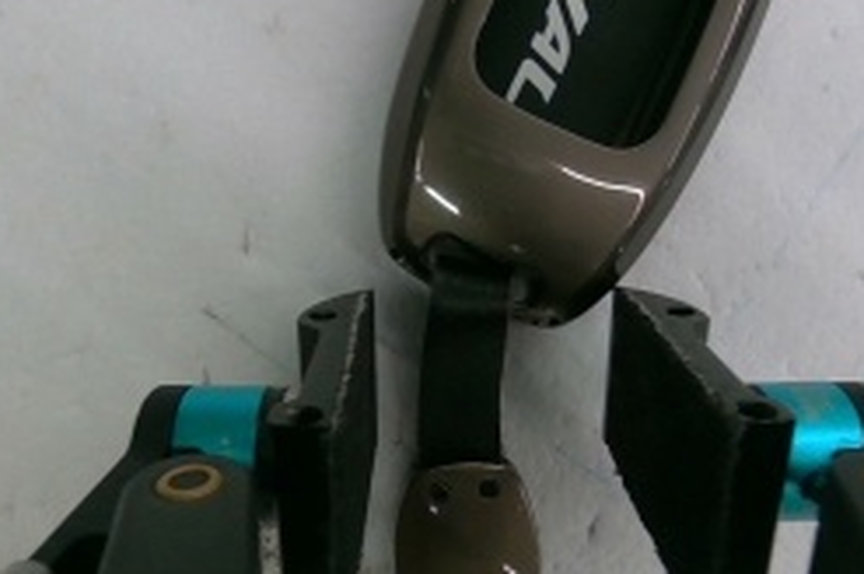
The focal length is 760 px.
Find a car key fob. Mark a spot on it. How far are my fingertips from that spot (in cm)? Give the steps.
Where the fingertips would meet: pixel (475, 369), depth ≈ 11.2 cm
Car key fob: pixel (592, 5), depth ≈ 9.1 cm
Forward = object depth − fingertip depth = 9.1 − 11.2 = -2.1 cm
Right of the fingertips ≈ 1.2 cm
Down from the fingertips ≈ -4.5 cm
Straight-line distance = √(forward² + right² + down²) = √((-2.1)² + 1.2² + (-4.5)²) = 5.1 cm
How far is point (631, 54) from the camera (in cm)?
9.2
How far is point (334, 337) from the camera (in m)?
0.082
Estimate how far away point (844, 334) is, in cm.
11.0
